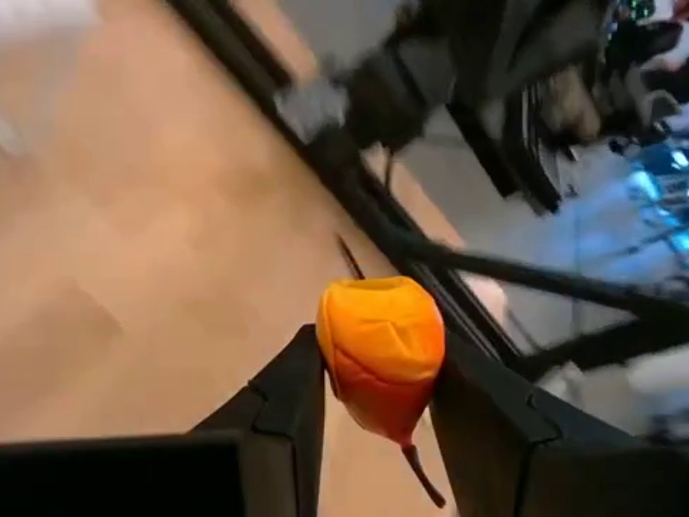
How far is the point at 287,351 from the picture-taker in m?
0.091

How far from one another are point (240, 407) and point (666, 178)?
5330 mm

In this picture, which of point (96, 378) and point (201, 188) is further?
point (201, 188)

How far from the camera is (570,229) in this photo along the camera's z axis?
148.16 inches

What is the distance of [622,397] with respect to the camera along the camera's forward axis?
10.567 feet

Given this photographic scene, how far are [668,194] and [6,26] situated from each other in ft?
17.014

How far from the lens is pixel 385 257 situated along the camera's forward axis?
551 mm

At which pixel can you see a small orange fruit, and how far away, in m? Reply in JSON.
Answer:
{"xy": [381, 345], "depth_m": 0.086}

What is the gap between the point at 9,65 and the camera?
32.8 centimetres

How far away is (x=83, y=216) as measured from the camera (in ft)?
1.054

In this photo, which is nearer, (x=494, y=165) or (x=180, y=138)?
(x=180, y=138)

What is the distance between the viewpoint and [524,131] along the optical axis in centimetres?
81.7

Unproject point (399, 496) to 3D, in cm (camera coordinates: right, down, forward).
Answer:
(4.9, 21.4, 41.5)

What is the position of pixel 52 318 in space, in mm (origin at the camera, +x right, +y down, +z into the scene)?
(-181, 37, 280)

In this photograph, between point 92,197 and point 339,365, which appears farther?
point 92,197

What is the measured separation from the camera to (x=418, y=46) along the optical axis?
17.94 inches

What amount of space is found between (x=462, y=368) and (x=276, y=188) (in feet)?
1.336

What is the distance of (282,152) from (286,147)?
0.014m
